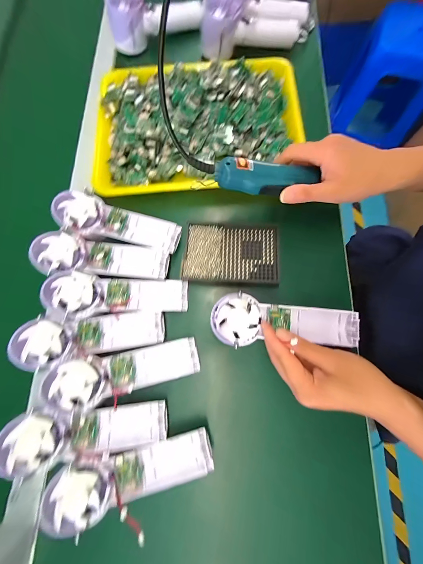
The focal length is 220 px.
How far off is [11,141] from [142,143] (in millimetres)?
797

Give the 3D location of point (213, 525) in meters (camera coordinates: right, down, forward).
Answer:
(0.004, 0.530, 0.490)

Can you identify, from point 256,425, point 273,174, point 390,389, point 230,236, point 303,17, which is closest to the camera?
point 390,389

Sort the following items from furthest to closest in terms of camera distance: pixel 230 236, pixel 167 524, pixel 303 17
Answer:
1. pixel 167 524
2. pixel 303 17
3. pixel 230 236

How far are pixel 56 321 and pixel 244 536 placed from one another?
600 mm

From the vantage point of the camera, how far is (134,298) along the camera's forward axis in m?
0.305

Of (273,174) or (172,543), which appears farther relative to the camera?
(172,543)

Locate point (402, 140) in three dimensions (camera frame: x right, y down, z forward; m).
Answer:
(0.871, -0.647, 1.025)

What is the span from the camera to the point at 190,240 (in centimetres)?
33.3

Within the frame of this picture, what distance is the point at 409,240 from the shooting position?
1.265ft

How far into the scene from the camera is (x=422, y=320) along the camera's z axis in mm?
284

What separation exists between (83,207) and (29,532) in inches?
15.61

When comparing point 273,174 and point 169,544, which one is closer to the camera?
point 273,174

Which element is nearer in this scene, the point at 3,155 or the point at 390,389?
the point at 390,389

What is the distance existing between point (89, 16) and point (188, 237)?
1.300 meters

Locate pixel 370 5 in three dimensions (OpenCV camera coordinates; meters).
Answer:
(0.729, -1.270, 1.031)

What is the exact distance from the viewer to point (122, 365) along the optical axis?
283mm

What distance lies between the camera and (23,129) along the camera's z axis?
30.63 inches

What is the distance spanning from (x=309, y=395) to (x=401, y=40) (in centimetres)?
130.7

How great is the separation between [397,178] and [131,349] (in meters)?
0.383

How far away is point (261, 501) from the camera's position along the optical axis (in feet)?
1.884

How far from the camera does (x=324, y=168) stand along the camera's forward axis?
0.273 meters

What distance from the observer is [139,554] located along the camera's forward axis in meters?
0.431
